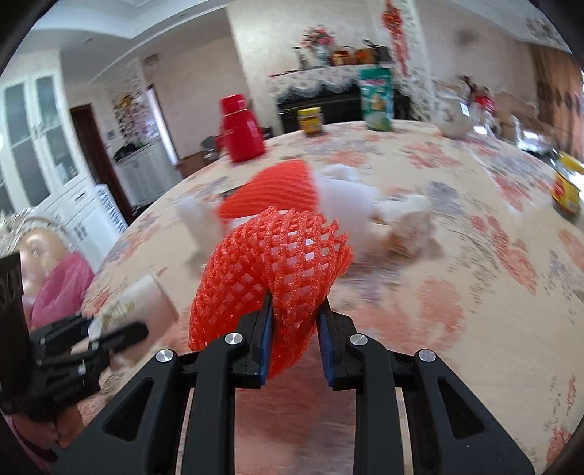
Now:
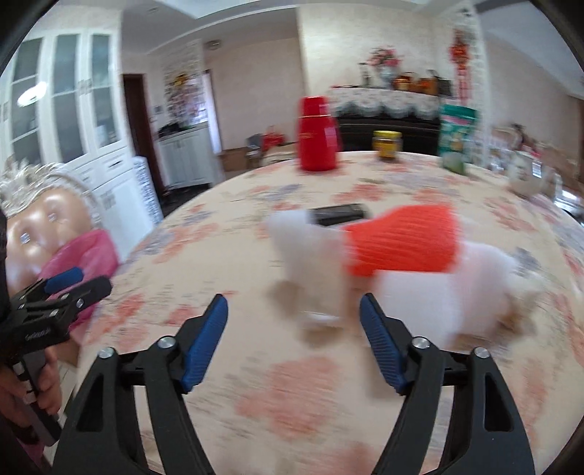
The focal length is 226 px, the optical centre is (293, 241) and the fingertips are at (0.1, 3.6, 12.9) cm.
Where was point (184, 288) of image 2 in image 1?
[136, 275]
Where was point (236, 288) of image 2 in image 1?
[167, 265]
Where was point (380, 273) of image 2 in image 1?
[231, 221]
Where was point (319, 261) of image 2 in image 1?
[203, 226]
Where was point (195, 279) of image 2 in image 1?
[143, 267]
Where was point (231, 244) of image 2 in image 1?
[169, 236]
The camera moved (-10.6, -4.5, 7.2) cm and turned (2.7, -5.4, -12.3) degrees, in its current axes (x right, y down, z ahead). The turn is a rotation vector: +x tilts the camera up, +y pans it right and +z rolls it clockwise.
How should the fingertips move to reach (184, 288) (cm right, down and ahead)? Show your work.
In image 1: (136, 275)
Lens distortion: too large to triangulate
Depth ≈ 27.2 cm
Right of the camera ≈ -14.6 cm
Down from the camera ≈ 6.3 cm
Offset = (right, down, depth) - fingertips = (-14.6, 6.3, 27.2) - (0.1, 3.6, 12.9) = (-14.7, 2.7, 14.3) cm
Between the fingers? no
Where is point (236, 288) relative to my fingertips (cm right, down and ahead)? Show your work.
In image 1: (167, 265)
Lens distortion: too large to triangulate
Depth ≈ 26.6 cm
Right of the camera ≈ -7.0 cm
Down from the camera ≈ 5.8 cm
Offset = (right, down, depth) - fingertips = (-7.0, 5.8, 26.6) - (0.1, 3.6, 12.9) = (-7.1, 2.2, 13.7) cm
Between the fingers? no
